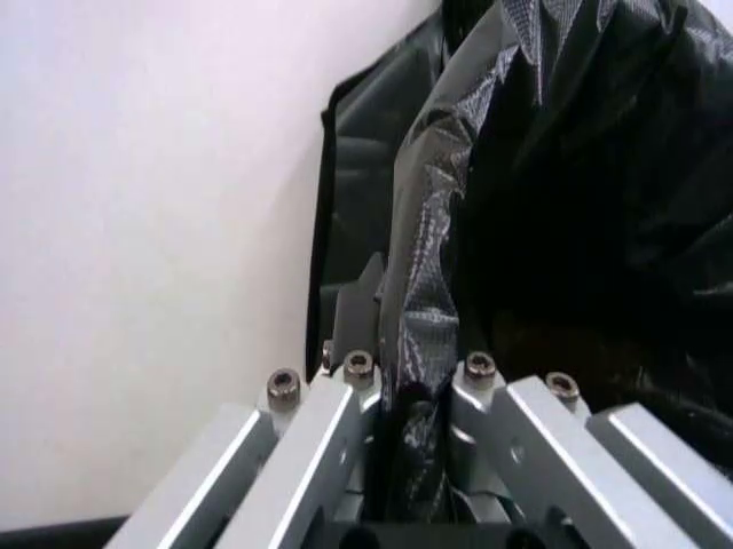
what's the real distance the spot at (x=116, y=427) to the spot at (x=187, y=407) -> They're about 7.8 cm apart.
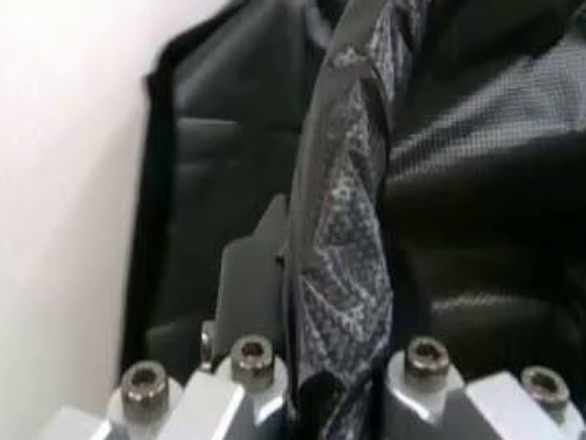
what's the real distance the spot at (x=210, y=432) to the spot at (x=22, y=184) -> They're about 35.2 cm apart.
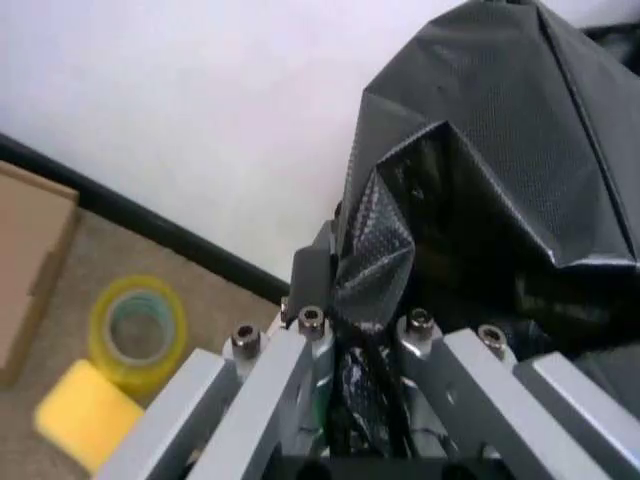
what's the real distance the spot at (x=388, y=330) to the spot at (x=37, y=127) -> They're about 54.7 cm apart.
